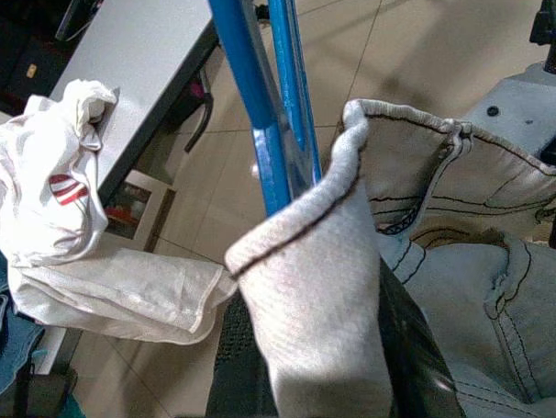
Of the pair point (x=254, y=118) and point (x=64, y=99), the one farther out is point (x=64, y=99).
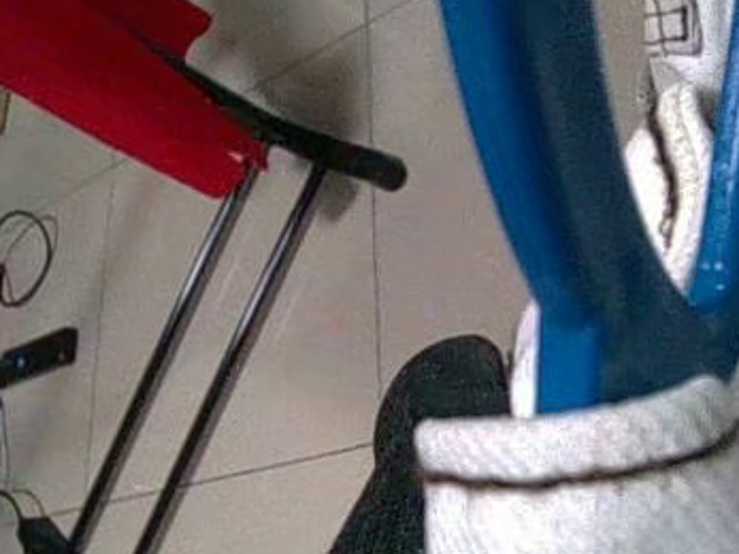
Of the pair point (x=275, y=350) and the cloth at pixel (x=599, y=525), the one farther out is point (x=275, y=350).
